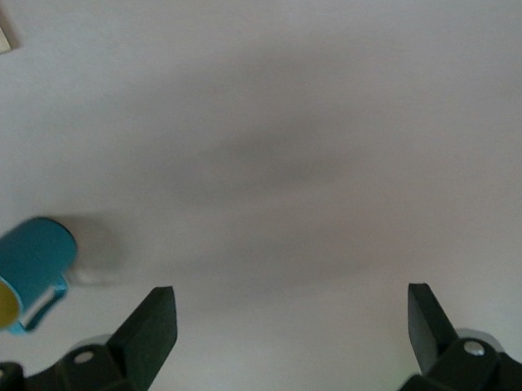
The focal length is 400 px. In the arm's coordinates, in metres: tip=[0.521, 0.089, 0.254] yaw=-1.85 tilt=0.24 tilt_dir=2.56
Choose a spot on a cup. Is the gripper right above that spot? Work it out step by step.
Cup: pixel (32, 258)
Going straight down, the gripper lands at: (323, 121)
Gap right in the image ≈ -0.312 m
Gap up in the image ≈ -0.138 m
Image right, in the arm's axes = (cos(yaw), sin(yaw)) = (cos(-1.85), sin(-1.85)) = (-0.276, -0.961)
Image up, in the arm's axes = (-sin(yaw), cos(yaw)) = (0.961, -0.276)
Move = gap right × image right + gap up × image up = -0.312 × (-0.276, -0.961) + (-0.138) × (0.961, -0.276) = (-0.047, 0.338) m
Target = tip + move = (0.521, 0.089) + (-0.047, 0.338) = (0.474, 0.427) m
Length of the move = √((-0.047)² + 0.338²) = 0.341 m
Lined up (within 0.02 m)? 0.341 ≥ 0.02, so no
